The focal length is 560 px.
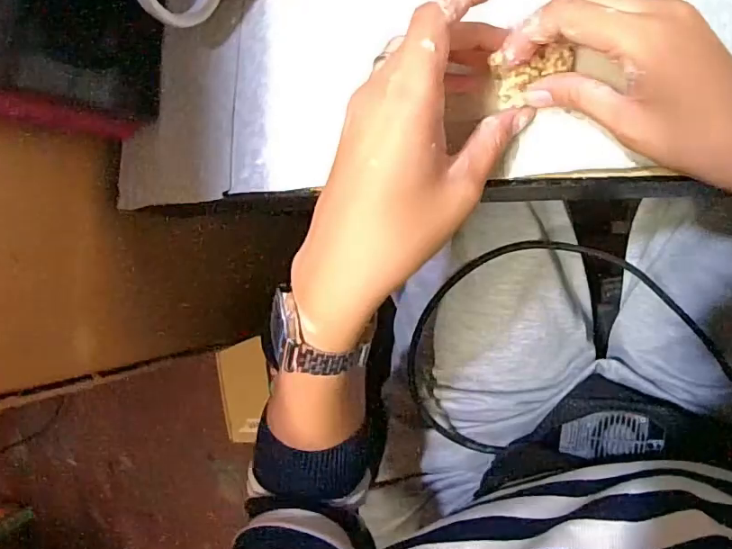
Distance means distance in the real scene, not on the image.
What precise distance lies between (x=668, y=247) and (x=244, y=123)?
32.4 cm

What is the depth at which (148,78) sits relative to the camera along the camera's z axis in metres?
0.320

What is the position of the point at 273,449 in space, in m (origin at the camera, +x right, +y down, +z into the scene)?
(-0.061, 0.110, 0.336)

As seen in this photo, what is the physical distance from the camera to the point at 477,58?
25.0 cm

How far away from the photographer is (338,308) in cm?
23.5

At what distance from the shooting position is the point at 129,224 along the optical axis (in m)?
0.325

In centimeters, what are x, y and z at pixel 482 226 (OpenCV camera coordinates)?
(7.9, -3.3, 37.1)

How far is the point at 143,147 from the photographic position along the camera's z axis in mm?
322

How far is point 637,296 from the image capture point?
430 millimetres

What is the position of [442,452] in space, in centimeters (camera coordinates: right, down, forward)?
(5.9, 14.5, 43.2)

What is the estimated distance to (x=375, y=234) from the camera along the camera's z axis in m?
0.220

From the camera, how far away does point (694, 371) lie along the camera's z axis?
0.379 m

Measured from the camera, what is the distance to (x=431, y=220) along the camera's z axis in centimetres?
22.3
